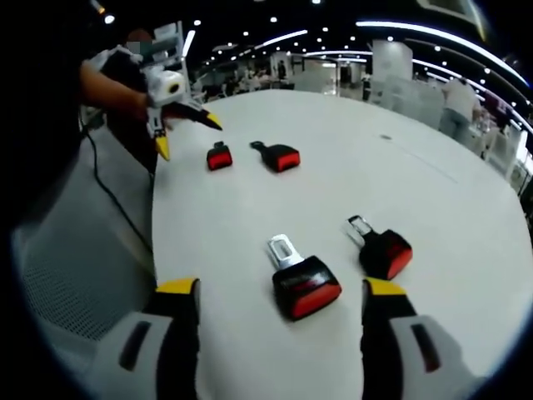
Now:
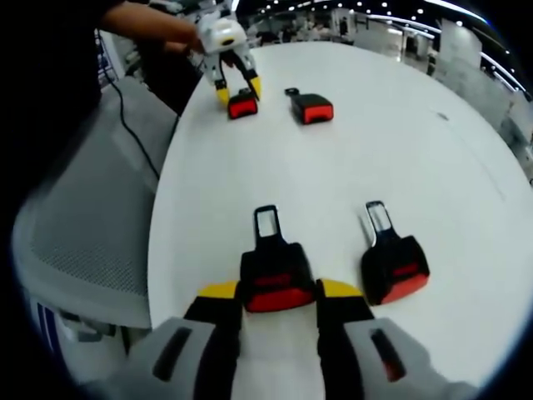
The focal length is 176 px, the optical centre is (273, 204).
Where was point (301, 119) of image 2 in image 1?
[274, 168]
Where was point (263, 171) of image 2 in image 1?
[257, 213]
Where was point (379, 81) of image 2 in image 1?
[326, 120]
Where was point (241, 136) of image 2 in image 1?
[225, 187]
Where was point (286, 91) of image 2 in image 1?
[252, 144]
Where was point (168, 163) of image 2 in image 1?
[156, 217]
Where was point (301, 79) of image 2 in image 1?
[259, 131]
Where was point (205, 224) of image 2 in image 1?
[218, 266]
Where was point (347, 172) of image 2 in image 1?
[324, 201]
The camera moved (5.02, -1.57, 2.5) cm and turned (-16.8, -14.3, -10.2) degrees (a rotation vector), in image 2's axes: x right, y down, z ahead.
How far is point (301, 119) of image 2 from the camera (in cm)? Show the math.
In image 1: (274, 168)
Lens distortion: too large to triangulate
Depth by eye ≈ 23.4 cm
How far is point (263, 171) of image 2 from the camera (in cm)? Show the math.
In image 1: (257, 213)
Lens distortion: small
Corrected for the turn = (257, 213) rotated by (16.8, 14.3, 10.2) degrees = (305, 161)
Disparity in x = 305 - 263 = 42 px
Pixels from centre = 305 - 273 = 32 px
Depth = (focal length × move right - pixels from centre × move ahead) / disparity = (176 × 5.02 - 32 × 2.5) / 42 = (883.52 - 80) / 42 = 803.52 / 42 = 19.1 cm
